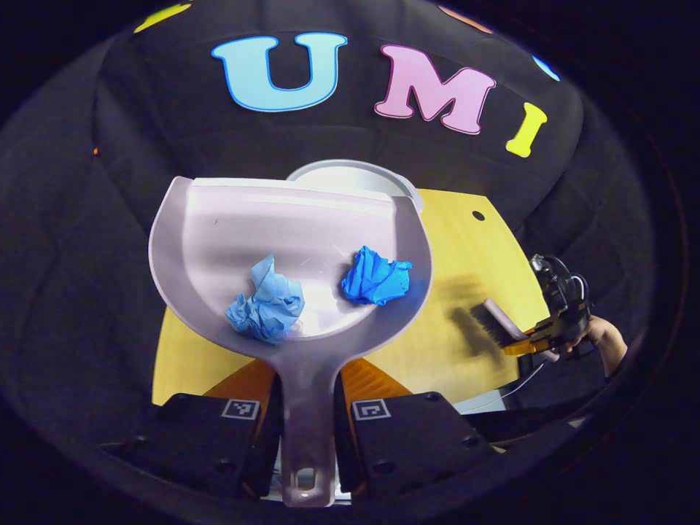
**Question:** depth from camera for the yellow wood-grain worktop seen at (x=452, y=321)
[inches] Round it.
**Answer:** 17 inches

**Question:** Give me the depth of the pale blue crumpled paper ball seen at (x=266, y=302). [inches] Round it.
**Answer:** 5 inches

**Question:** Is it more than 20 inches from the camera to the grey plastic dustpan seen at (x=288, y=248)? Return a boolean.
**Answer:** false

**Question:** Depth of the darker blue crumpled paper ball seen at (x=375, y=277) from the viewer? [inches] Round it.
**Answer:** 6 inches

